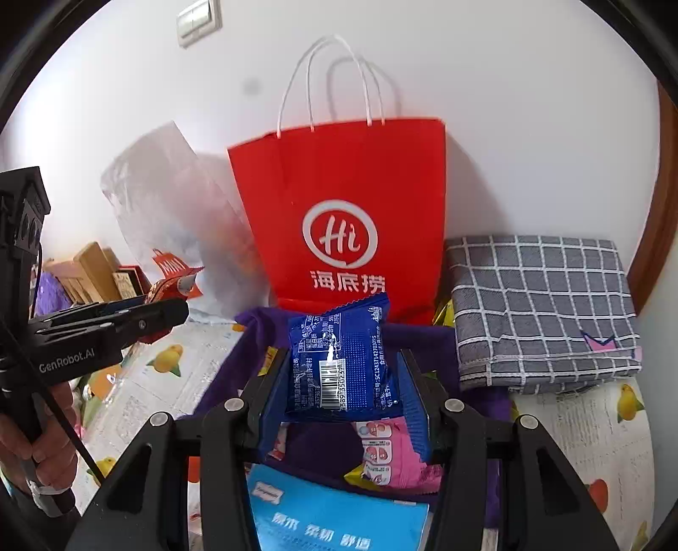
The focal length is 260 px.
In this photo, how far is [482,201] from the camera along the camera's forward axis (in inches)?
12.95

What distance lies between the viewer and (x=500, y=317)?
28.0cm

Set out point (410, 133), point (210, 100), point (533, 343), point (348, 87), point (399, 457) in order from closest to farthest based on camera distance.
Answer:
point (399, 457), point (410, 133), point (533, 343), point (348, 87), point (210, 100)

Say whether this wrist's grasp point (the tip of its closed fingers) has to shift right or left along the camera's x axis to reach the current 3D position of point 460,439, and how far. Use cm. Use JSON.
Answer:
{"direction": "right", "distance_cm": 3.2}

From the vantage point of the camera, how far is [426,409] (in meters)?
0.074

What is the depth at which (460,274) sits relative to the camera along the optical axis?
0.330 meters

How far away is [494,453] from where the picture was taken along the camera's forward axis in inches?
2.41

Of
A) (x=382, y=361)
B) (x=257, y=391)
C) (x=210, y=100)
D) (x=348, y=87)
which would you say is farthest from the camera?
(x=210, y=100)

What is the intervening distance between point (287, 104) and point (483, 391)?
17.29 inches

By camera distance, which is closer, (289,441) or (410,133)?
(410,133)

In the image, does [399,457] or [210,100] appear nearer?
[399,457]

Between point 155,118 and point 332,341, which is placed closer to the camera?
point 332,341

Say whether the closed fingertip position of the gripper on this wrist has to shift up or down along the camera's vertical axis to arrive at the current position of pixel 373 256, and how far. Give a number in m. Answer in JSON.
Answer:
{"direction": "up", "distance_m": 0.072}

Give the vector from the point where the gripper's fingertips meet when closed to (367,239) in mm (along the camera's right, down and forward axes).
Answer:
(24, -89, 147)

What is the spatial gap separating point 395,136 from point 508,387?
11.46 inches

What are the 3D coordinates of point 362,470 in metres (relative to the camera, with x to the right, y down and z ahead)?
(0.016, 0.158, 0.188)

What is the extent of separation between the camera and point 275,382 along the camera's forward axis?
92 millimetres

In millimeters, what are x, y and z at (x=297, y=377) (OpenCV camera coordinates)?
(-21, 39, 111)

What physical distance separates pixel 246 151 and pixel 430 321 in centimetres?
30.7

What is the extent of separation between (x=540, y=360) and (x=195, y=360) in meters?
0.482

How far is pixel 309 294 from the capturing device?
35.8cm

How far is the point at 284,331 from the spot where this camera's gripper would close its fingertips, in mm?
263

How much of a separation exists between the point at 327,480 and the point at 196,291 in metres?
0.313

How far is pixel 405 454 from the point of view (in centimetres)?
17.5

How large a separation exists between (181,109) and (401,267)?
452mm

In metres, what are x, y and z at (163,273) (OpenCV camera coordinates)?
(-0.307, -0.026, 0.368)

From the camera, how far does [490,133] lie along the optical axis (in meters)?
0.263
